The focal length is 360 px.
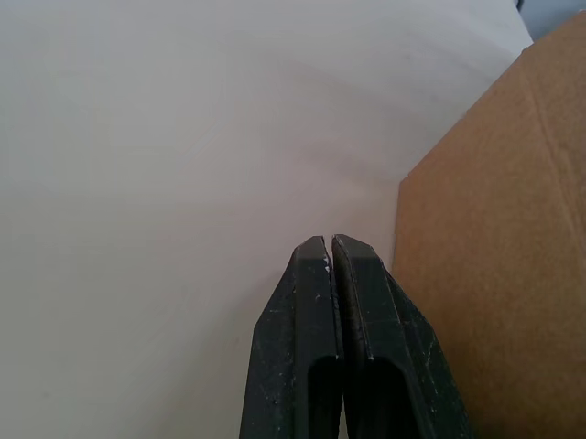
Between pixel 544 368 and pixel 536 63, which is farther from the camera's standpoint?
pixel 536 63

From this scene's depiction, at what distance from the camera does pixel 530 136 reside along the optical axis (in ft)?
0.262

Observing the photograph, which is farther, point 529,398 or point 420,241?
point 420,241

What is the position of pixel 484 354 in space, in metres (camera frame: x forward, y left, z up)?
(0.071, -0.038, -0.027)

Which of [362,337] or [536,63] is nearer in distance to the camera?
[362,337]

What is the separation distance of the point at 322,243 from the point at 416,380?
1.45 inches

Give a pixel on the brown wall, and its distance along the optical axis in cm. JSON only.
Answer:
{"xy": [494, 266], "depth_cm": 7.7}

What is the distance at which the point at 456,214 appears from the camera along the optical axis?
0.097m

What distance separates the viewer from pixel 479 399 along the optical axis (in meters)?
0.071

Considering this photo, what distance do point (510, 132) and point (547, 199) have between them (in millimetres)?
24

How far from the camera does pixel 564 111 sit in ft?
0.241

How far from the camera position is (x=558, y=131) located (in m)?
0.073

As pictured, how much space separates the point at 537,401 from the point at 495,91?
7.6 centimetres

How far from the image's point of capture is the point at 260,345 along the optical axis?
2.42 inches

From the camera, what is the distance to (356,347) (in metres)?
0.061

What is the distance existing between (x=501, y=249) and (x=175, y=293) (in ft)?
0.261

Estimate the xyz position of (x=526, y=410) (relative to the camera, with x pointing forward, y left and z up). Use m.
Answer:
(0.063, -0.041, -0.034)

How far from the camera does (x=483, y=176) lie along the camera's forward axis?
91mm
